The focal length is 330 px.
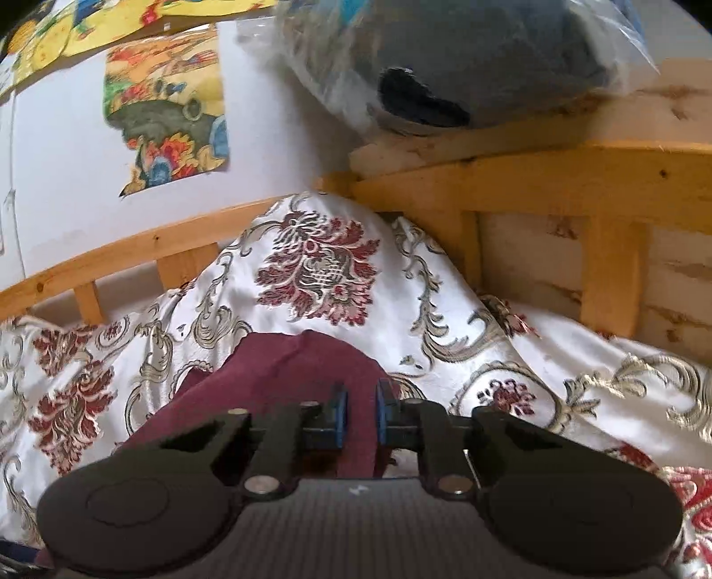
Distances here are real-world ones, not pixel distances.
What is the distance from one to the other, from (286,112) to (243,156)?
13.2 centimetres

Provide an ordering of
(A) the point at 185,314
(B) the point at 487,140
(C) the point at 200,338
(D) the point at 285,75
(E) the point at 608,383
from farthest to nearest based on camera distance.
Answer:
(D) the point at 285,75
(A) the point at 185,314
(C) the point at 200,338
(B) the point at 487,140
(E) the point at 608,383

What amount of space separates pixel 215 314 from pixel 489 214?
0.332m

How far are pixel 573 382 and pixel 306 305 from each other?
260 mm

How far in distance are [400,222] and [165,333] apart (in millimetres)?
346

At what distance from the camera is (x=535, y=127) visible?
0.215 meters

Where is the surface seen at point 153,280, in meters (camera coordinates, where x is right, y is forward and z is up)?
(-0.383, 0.522, 0.051)

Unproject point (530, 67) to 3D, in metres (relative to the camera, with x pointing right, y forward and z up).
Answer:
(0.097, 0.133, 0.138)

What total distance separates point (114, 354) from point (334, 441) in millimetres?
475

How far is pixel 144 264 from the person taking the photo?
0.510 metres

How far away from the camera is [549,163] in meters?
0.205

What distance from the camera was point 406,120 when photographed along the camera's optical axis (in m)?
0.275

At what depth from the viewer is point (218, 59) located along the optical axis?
1.611 feet

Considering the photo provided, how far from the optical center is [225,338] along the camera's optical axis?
13.26 inches

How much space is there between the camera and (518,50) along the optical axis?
0.128 meters

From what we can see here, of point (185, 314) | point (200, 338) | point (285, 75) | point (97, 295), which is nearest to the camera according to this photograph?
point (200, 338)

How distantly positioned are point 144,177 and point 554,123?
667mm

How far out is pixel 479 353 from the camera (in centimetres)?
22.2

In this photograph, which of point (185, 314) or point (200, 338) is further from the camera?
point (185, 314)

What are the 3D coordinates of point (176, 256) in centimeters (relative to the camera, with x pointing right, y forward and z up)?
(-32.7, 51.4, 9.2)

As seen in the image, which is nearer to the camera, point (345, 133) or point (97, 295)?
point (97, 295)

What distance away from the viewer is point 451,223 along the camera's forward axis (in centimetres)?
34.4

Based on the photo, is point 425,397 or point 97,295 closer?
point 425,397
